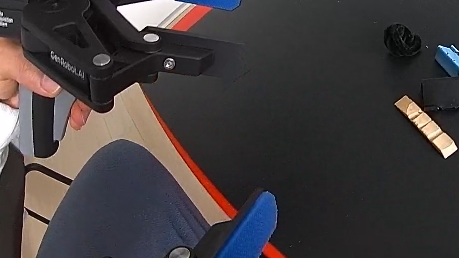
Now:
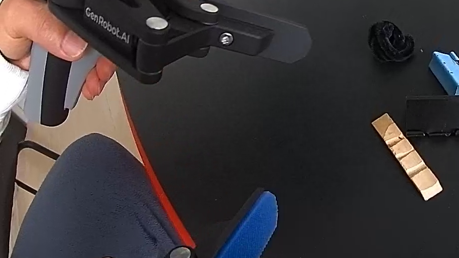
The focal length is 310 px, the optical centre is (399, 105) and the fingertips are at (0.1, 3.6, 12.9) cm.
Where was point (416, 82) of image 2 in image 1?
[426, 70]
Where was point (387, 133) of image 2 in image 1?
[409, 110]
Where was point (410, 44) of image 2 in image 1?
[417, 42]
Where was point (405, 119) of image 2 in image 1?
[421, 98]
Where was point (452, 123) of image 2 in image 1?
out of view
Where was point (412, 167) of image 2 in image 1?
[431, 133]
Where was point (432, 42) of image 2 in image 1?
[435, 39]
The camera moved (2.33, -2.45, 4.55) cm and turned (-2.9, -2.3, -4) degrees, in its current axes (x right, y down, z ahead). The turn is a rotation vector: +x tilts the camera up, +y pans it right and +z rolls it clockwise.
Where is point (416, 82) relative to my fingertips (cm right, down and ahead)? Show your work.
In image 1: (426, 70)
Lens distortion: small
With the camera's turn undone = (426, 70) rotated by (2.9, 2.3, 4) degrees = (442, 56)
Shift in x = 442 - 416 = 26 px
Pixels from centre = 442 - 399 = 43 px
Depth = (focal length · move right - pixels from centre · move ahead) / shift = (310 · 2.33 - 43 · 4.55) / 26 = (722.3 - 195.65) / 26 = 526.65 / 26 = 20.3 cm
Right of the camera = (x - centre x) · depth / focal length = (416 - 399) · 20.3 / 310 = 1.1 cm
Down from the camera = (y - centre y) · depth / focal length = (82 - 105) · 20.3 / 310 = -1.5 cm
From the fingertips = (right, down, depth) - fingertips = (1.1, -1.5, 20.3) - (0.1, 3.6, 12.9) = (1.0, -5.1, 7.4) cm
Would closing now pinch that exact spot? no
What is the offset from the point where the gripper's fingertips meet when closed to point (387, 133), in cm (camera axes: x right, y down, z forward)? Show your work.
In image 1: (409, 110)
Lens distortion: small
With the camera's turn undone = (409, 110) rotated by (2.9, 2.3, 4) degrees = (422, 95)
Shift in y = 95 - 133 = -38 px
Pixels from centre = 95 - 105 = -10 px
Depth = (focal length · move down - pixels from centre · move ahead) / shift = (310 · (-2.45) - (-10) · 4.55) / (-38) = (-759.5 - (-45.5)) / (-38) = -714 / (-38) = 18.8 cm
Right of the camera = (x - centre x) · depth / focal length = (387 - 399) · 18.8 / 310 = -0.7 cm
Down from the camera = (y - centre y) · depth / focal length = (133 - 105) · 18.8 / 310 = 1.7 cm
From the fingertips = (right, down, depth) - fingertips = (-0.7, 1.7, 18.8) - (0.1, 3.6, 12.9) = (-0.8, -1.9, 5.9) cm
Would closing now pinch that exact spot? no
